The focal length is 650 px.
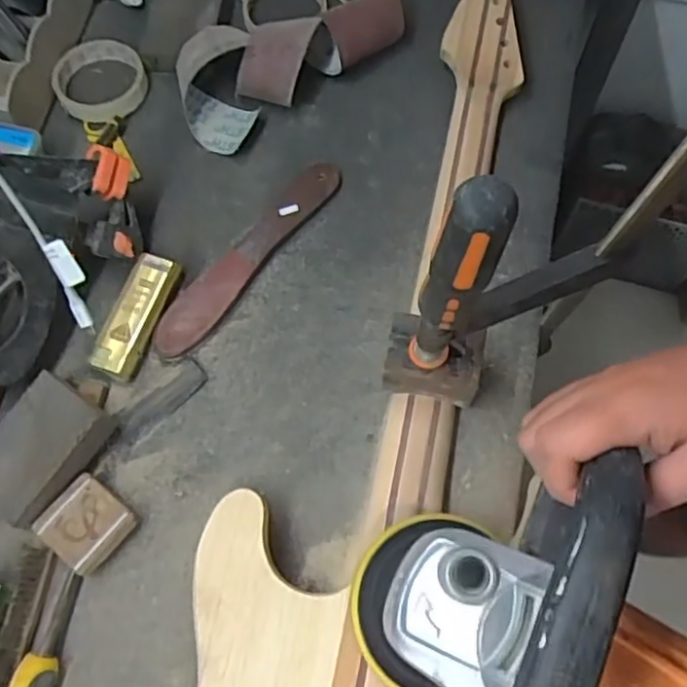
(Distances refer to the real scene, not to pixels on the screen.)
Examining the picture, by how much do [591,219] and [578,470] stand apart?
1.033 meters

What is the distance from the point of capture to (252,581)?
45.1 cm

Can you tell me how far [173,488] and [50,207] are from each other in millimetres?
238

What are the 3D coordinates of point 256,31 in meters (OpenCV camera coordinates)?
(-0.083, -0.297, 0.623)

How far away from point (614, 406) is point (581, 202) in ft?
3.297

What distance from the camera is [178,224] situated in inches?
23.35

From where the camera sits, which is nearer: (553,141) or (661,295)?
(553,141)

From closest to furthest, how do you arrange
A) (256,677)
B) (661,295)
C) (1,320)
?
(256,677) < (1,320) < (661,295)

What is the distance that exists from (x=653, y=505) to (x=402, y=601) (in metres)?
0.143

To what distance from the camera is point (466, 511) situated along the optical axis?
0.513 metres

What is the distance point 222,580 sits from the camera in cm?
45.0

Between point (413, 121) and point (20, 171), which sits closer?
point (20, 171)

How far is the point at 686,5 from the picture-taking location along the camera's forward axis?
1026 mm

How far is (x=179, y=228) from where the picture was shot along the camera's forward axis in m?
0.591

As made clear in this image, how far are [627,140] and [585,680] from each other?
1179 millimetres

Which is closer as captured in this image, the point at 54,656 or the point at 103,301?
the point at 54,656

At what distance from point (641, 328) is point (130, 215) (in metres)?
1.184

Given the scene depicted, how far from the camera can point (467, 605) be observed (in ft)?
1.164

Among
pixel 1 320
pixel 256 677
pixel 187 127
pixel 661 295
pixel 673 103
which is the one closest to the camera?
pixel 256 677

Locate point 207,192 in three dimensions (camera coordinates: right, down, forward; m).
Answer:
(-0.124, -0.139, 0.599)

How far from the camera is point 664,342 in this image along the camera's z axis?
139.4 centimetres

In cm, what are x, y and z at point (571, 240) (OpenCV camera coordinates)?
(44.2, -19.9, 126.8)

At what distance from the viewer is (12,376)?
51.1 centimetres
